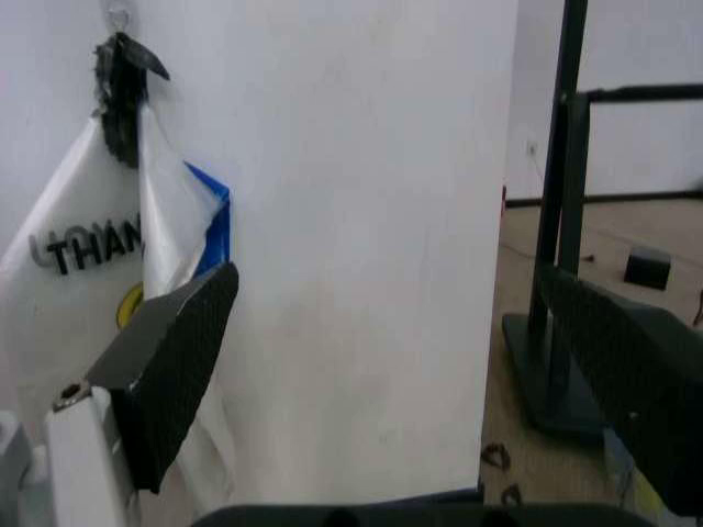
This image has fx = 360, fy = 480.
### Depth difference? the spot at [399, 473] vs. the spot at [423, 98]. In cm, please. A rough figure will do. Just the number.
10

### From the camera, how far is the spot at [290, 36] in cm? A rough figure will do. Just the number.
43

### What is the depth value of the spot at [132, 287] in cm? A rough figure will do. Just the number.
45

### At what distance from the camera does the spot at [181, 30] appear in cm? A rough figure will do. Just the number.
42

### Estimate depth: the spot at [290, 244]. In cm, please. A rough figure will do. Just the number.
48

